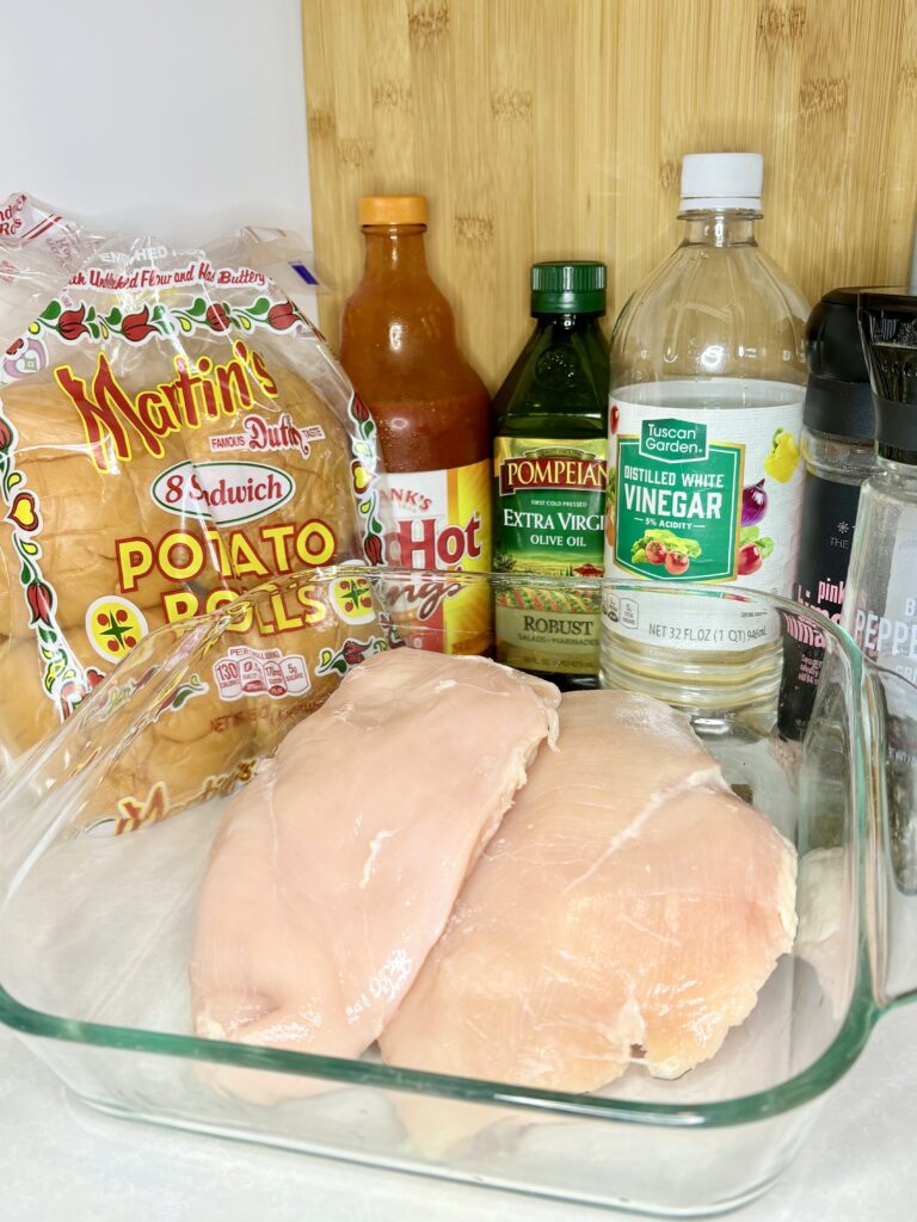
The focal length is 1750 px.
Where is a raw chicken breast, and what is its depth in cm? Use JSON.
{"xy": [604, 915], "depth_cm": 61.6}
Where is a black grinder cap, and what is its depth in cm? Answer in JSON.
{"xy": [837, 369], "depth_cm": 73.2}
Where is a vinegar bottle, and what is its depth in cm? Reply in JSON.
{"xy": [705, 451], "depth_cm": 75.8}
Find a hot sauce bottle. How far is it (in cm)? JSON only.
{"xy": [424, 423], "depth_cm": 82.3}
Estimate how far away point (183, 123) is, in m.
0.839
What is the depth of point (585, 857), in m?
0.631
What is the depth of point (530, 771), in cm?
67.2
